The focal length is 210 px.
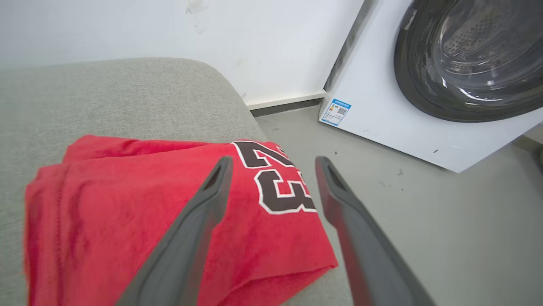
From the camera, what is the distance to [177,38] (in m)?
0.48

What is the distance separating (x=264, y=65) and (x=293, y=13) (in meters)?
0.16

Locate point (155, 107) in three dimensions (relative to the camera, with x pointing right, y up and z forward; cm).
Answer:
(-13.8, 5.1, 24.6)

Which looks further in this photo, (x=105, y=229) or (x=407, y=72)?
(x=407, y=72)

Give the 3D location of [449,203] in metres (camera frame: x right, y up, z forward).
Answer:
(0.823, -0.244, 0.925)

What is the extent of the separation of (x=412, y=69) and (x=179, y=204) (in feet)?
2.62

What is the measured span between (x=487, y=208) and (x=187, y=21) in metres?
1.46

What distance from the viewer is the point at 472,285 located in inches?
28.25

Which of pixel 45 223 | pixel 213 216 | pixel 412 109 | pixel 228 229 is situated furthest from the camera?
pixel 412 109

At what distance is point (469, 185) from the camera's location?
3.353 feet

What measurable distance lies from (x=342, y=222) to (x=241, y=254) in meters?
0.11

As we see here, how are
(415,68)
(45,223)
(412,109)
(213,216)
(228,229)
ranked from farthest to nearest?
(412,109)
(415,68)
(228,229)
(45,223)
(213,216)

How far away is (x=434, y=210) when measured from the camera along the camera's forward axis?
0.88 m

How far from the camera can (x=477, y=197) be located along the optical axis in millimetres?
991

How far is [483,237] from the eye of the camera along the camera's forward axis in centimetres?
85.8

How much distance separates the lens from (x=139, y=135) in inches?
8.39

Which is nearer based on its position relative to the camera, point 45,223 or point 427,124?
point 45,223

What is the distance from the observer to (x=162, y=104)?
0.25 metres

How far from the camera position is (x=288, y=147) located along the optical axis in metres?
0.88

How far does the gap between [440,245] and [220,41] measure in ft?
3.50

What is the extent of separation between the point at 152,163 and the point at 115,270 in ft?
0.25

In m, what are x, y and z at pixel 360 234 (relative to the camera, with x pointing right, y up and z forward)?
(0.030, -0.028, 0.068)

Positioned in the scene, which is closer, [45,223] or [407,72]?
[45,223]
